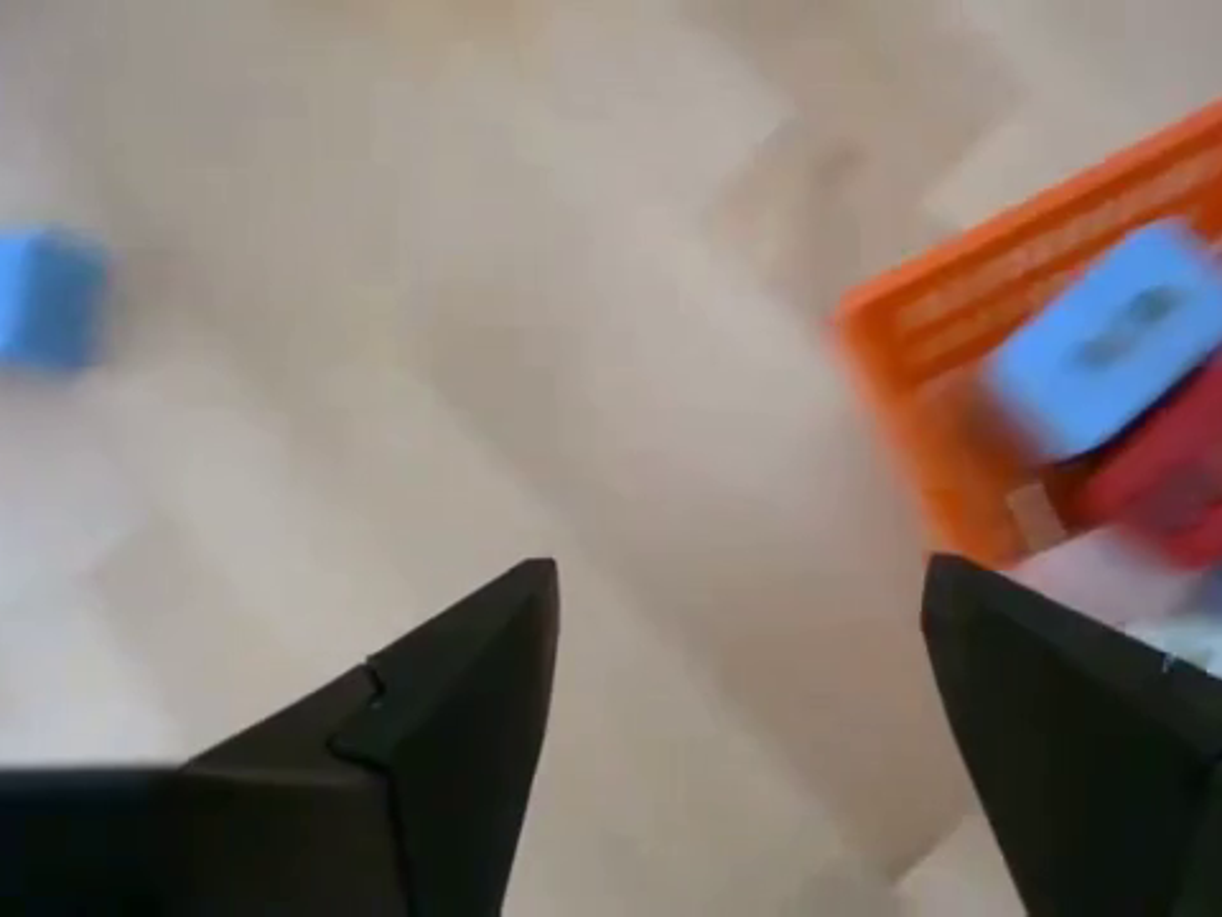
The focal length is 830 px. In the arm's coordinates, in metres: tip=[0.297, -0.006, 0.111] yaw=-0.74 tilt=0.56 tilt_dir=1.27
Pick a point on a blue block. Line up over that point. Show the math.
Blue block: pixel (1116, 332)
Where the gripper would land: (827, 584)
Offset right in the picture ~ 0.063 m
Offset up in the picture ~ 0.052 m
Picture right, in the arm's axes = (cos(yaw), sin(yaw)) = (cos(-0.74), sin(-0.74)) = (0.738, -0.674)
Picture up, in the arm's axes = (-sin(yaw), cos(yaw)) = (0.674, 0.738)
Move = offset right * picture right + offset up * picture up = 0.063 * (0.738, -0.674) + 0.052 * (0.674, 0.738) = (0.082, -0.004) m
New position = tip + move = (0.297, -0.006) + (0.082, -0.004) = (0.379, -0.010) m
Distance to move = sqrt(0.082**2 + (-0.004)**2) = 0.082 m
Lined up before the move (within 0.02 m)? 0.082 >= 0.02, so no
